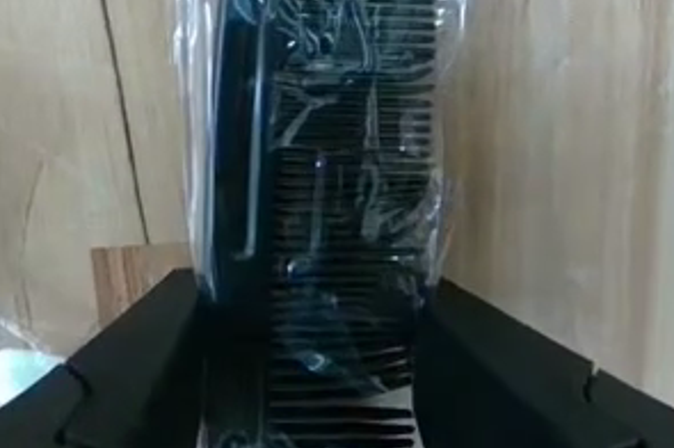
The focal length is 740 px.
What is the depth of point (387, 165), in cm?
8.2
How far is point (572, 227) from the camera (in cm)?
9.4
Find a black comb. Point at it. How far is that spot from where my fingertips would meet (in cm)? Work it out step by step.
Where the fingertips would meet: at (307, 318), depth ≈ 11.0 cm
Black comb: at (321, 158), depth ≈ 8.1 cm
Forward = object depth − fingertip depth = 8.1 − 11.0 = -2.9 cm
Right of the fingertips ≈ -0.1 cm
Down from the fingertips ≈ -2.2 cm
Total distance = √(forward² + right² + down²) = √((-2.9)² + (-0.1)² + (-2.2)²) = 3.6 cm
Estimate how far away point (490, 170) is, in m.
0.09
